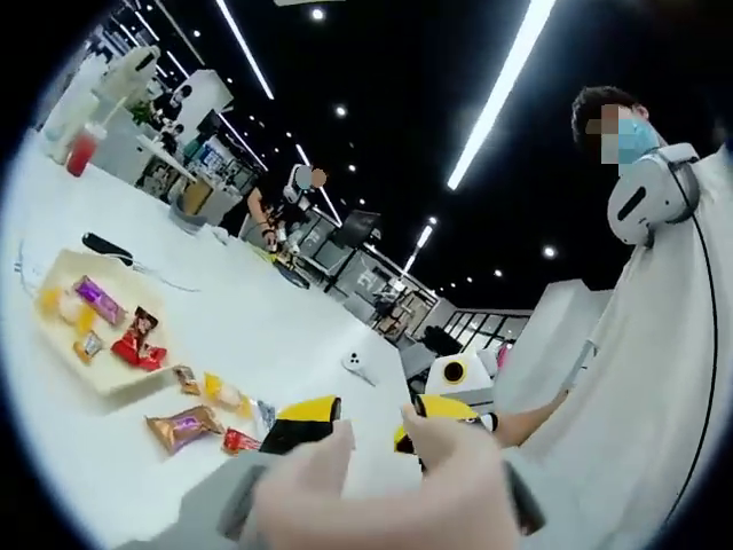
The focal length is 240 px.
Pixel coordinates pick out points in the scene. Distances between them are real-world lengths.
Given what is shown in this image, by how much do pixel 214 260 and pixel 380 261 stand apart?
571.9cm

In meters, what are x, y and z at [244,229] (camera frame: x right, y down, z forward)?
(-0.801, -0.336, 1.318)

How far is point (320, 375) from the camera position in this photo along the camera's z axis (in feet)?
1.711

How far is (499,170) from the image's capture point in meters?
2.274

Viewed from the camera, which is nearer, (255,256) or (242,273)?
(242,273)

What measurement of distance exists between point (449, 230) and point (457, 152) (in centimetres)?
192.9

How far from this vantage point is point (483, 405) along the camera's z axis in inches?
8.47

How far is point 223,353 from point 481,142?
87.71 inches

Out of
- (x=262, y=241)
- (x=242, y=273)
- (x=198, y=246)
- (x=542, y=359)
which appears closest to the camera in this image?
(x=198, y=246)

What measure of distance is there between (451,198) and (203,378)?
380.6 centimetres

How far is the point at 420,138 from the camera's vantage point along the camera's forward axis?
271.5 cm

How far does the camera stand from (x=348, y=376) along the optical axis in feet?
2.089

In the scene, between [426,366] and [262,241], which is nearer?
[426,366]

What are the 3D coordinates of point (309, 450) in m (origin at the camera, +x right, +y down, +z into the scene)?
(-0.020, 0.053, 0.062)

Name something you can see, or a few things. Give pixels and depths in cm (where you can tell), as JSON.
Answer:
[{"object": "bronze packet", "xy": [183, 427]}, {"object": "cable", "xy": [109, 245]}, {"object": "shallow cream tray", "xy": [105, 370]}, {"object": "red cup", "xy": [81, 150]}, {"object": "yellow-orange sweet", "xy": [227, 393], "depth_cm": 22.8}, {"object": "white table", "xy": [286, 334], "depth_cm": 60.5}]

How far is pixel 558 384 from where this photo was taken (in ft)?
5.252

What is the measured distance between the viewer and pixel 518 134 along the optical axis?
1676 mm

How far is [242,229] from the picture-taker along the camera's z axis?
1.301 metres
